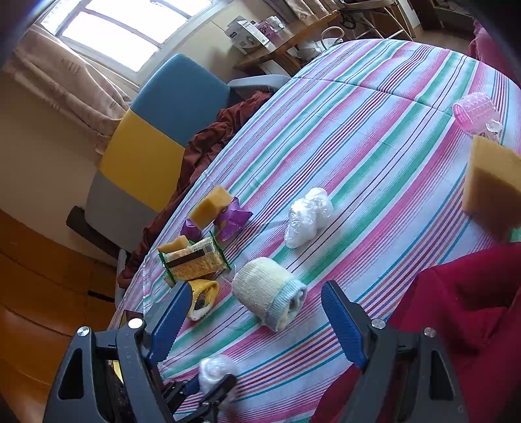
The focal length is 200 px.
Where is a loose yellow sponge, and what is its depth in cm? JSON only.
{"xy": [210, 207], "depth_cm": 29.3}
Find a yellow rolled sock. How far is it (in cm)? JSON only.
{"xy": [204, 298], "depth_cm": 26.6}
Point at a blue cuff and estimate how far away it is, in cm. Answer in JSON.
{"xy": [282, 305], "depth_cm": 16.1}
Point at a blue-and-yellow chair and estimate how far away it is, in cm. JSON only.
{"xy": [163, 124], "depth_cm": 80.1}
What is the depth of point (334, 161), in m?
0.231
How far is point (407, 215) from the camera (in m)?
0.146
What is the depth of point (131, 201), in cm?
94.9
